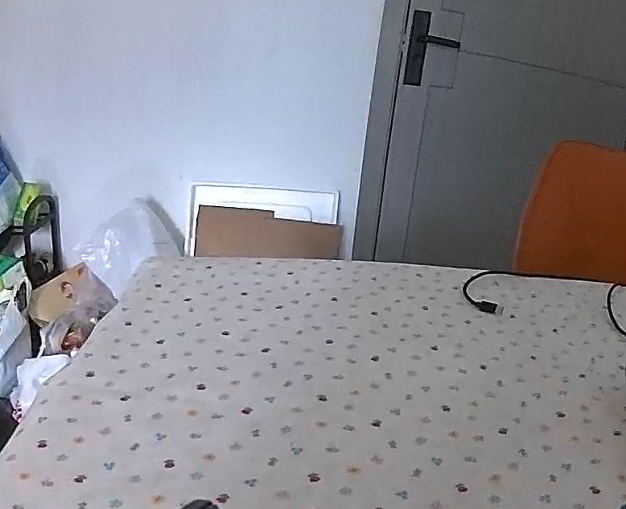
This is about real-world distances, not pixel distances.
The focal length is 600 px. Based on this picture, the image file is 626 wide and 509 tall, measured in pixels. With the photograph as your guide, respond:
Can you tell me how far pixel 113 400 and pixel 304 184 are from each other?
4.953 feet

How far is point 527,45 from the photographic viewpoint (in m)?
1.702

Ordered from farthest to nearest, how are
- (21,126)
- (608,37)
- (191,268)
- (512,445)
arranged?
(21,126), (608,37), (191,268), (512,445)

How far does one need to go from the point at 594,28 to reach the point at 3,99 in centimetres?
190.3

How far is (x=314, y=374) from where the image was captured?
1.467ft

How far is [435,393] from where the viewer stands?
43.2 cm

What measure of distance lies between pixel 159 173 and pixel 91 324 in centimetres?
50.6

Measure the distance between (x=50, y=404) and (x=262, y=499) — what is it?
17.8 cm

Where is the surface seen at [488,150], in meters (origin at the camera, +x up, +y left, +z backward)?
(0.337, -0.532, -1.807)

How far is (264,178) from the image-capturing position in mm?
1869

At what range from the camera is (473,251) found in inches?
74.92

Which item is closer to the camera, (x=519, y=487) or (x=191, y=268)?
(x=519, y=487)

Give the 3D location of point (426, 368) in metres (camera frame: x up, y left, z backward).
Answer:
(-0.090, -0.090, -0.466)

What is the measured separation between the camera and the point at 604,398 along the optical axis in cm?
43.2

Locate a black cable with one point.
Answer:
[486,306]

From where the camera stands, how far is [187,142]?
1831mm

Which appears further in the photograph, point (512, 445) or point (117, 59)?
point (117, 59)

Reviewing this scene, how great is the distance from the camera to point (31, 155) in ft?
6.019
